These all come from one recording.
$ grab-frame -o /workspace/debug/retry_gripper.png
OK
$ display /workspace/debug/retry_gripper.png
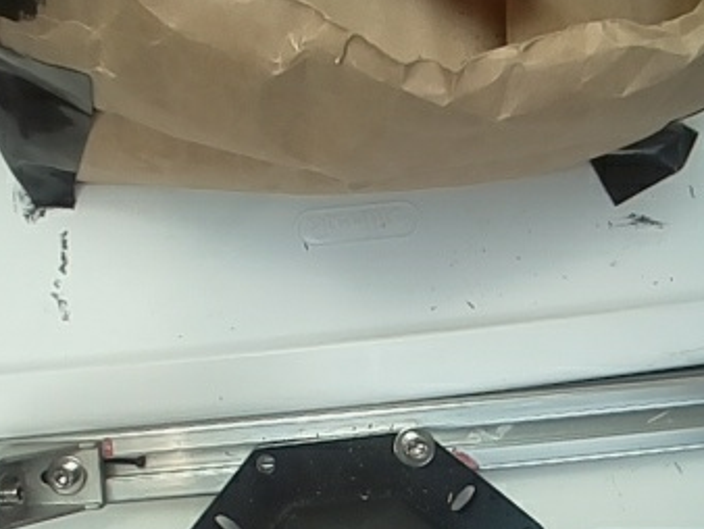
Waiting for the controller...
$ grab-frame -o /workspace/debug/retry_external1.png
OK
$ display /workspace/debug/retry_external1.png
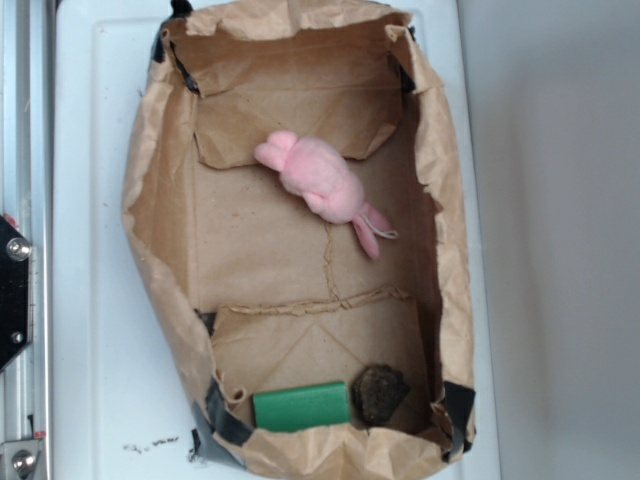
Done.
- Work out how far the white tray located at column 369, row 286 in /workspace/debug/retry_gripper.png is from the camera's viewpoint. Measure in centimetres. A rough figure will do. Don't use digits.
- twenty-eight centimetres
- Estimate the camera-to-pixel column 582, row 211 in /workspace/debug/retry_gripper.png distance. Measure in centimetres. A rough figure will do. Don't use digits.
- twenty-nine centimetres
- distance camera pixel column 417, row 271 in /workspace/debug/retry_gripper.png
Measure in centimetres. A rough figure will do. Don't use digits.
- twenty-eight centimetres
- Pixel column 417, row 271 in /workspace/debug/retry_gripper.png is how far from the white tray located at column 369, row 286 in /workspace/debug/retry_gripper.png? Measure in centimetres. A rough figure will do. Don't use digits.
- two centimetres
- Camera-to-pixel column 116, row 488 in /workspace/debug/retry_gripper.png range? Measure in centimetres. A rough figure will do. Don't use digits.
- twenty-five centimetres
